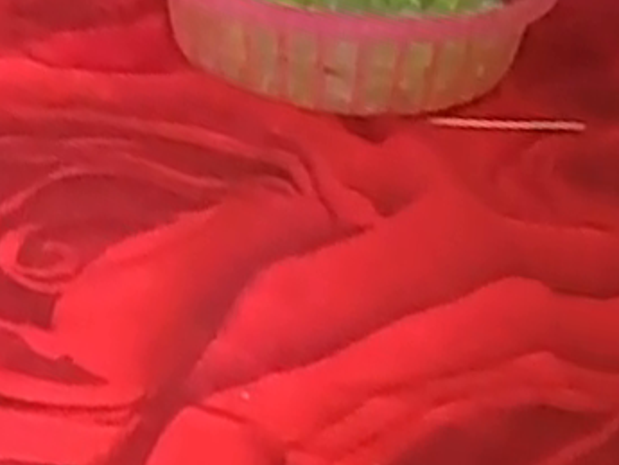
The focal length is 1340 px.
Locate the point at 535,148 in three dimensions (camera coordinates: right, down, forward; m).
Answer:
(0.086, -0.032, 0.507)

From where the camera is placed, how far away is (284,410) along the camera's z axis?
34.7 centimetres

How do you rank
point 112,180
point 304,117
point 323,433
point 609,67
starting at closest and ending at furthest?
1. point 323,433
2. point 112,180
3. point 304,117
4. point 609,67

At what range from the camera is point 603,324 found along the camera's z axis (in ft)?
1.31

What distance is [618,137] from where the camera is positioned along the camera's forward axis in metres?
0.53

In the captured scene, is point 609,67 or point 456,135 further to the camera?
point 609,67

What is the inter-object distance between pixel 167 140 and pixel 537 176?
135 millimetres

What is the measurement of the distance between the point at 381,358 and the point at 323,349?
18mm

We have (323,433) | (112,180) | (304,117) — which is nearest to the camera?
(323,433)

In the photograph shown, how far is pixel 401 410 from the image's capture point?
35.2 centimetres

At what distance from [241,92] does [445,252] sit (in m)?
0.12

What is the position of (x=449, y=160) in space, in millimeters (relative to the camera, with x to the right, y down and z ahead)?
(52, -26, 491)

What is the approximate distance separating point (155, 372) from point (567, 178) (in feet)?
0.65

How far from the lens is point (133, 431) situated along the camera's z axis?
32.8 cm

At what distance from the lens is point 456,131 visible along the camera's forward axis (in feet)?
1.72

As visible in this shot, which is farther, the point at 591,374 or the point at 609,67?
the point at 609,67

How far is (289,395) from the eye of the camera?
35.3 centimetres

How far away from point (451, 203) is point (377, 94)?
77 millimetres

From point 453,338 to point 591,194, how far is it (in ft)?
0.39

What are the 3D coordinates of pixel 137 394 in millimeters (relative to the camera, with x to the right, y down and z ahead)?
(-44, 41, 346)

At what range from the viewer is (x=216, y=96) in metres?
0.51

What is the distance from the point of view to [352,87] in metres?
0.51

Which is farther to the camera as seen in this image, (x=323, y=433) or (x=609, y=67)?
(x=609, y=67)
